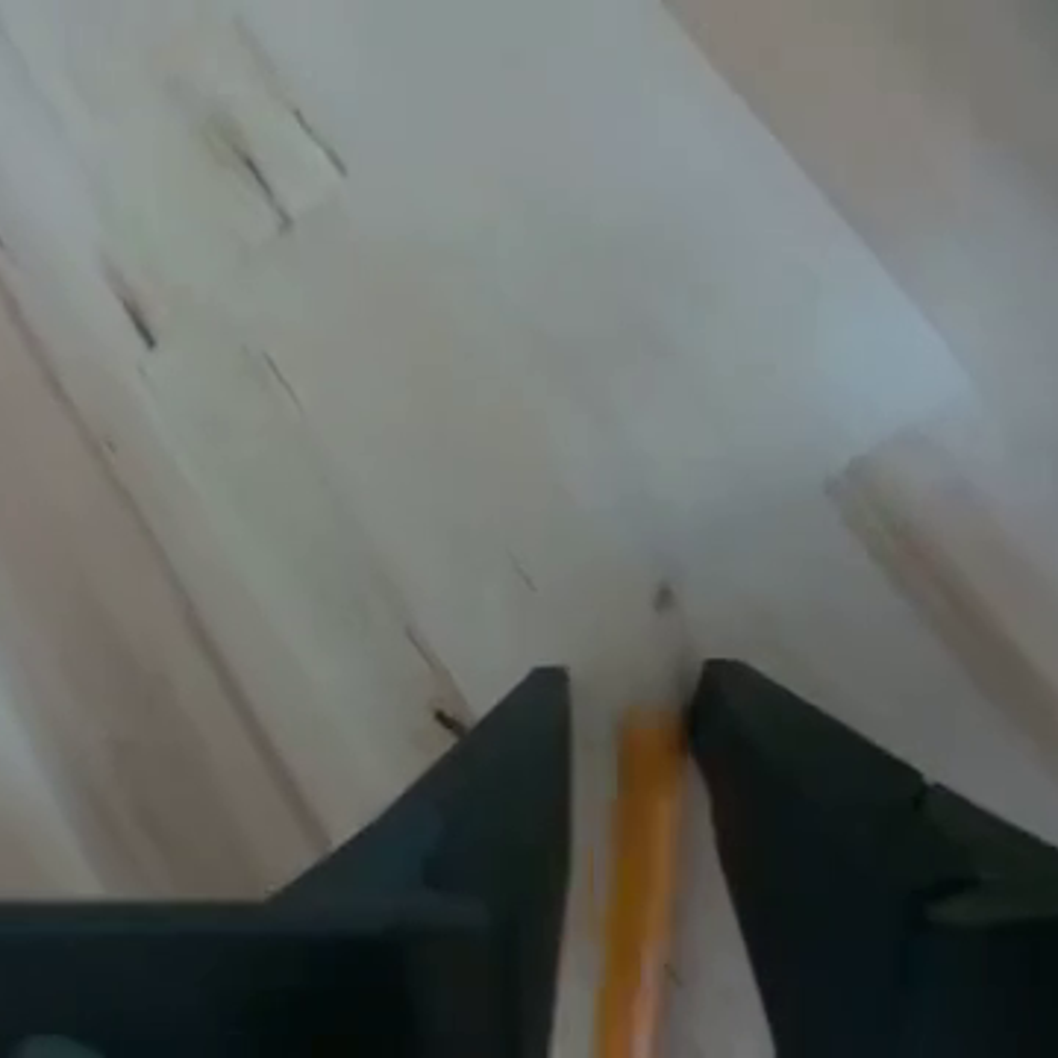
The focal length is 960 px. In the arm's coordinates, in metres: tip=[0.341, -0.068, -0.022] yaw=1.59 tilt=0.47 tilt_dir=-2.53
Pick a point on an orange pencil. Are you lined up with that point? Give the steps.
Orange pencil: pixel (648, 809)
Going straight down, the gripper lands at: (640, 694)
Gap right in the picture ≈ 0.002 m
Gap up in the picture ≈ -0.011 m
Picture right, in the arm's axes = (cos(yaw), sin(yaw)) = (cos(1.59), sin(1.59)) = (-0.019, 1.000)
Picture up, in the arm's axes = (-sin(yaw), cos(yaw)) = (-1.000, -0.019)
Move = gap right * picture right + gap up * picture up = 0.002 * (-0.019, 1.000) + (-0.011) * (-1.000, -0.019) = (0.011, 0.002) m
Goal = tip + move = (0.341, -0.068) + (0.011, 0.002) = (0.352, -0.066) m
Distance to move = sqrt(0.011^2 + 0.002^2) = 0.011 m
Lined up (within 0.02 m)? 0.011 < 0.02, so yes
